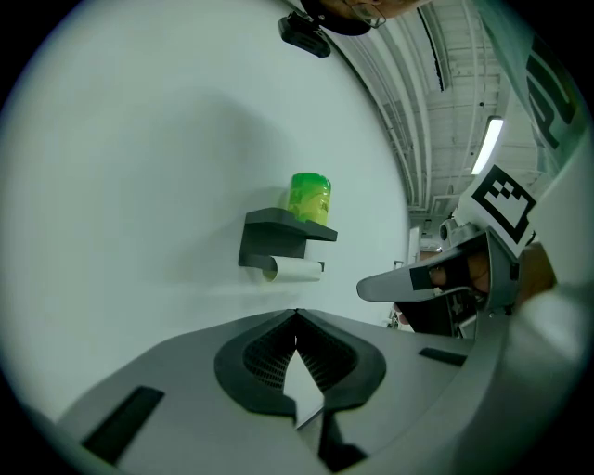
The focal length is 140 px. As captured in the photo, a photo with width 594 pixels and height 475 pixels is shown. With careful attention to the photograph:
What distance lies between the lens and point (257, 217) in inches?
8.79

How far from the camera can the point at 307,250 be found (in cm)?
35.2

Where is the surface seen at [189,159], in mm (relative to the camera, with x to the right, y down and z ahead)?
(-165, -122, 173)

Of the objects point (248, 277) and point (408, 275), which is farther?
point (248, 277)

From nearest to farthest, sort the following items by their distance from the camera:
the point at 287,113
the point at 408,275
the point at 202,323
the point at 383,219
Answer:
1. the point at 408,275
2. the point at 202,323
3. the point at 287,113
4. the point at 383,219

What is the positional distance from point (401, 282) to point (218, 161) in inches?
11.44

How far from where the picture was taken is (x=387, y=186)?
819 mm

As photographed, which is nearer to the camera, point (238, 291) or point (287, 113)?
point (238, 291)

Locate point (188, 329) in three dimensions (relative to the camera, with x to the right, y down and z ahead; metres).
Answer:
(-0.181, 0.160, 0.178)

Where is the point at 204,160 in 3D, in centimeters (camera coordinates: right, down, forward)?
(-14.7, -12.4, 18.8)

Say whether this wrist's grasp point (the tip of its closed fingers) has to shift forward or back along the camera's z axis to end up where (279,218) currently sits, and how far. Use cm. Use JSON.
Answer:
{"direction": "forward", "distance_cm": 7.6}

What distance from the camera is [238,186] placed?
23.1 cm

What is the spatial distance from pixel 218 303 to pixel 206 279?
0.051 metres

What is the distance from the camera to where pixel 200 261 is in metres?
0.197

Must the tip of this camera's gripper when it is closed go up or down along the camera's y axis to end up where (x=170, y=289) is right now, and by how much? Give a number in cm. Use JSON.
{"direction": "down", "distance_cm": 2.9}

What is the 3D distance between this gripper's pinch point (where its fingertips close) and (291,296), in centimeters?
23.5

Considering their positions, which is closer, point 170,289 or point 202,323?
point 170,289

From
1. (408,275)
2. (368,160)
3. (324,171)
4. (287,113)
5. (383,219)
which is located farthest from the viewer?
(383,219)

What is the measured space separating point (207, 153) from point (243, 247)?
174 millimetres

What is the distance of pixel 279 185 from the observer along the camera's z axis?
0.937 feet

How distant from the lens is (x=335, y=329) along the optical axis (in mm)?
66

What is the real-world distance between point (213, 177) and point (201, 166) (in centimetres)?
2.6

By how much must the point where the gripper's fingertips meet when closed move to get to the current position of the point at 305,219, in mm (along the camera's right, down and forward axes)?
(11, -83, 133)

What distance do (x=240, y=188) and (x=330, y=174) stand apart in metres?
0.281

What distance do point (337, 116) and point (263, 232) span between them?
1.717 ft

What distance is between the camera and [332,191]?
15.95 inches

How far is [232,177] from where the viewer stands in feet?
0.726
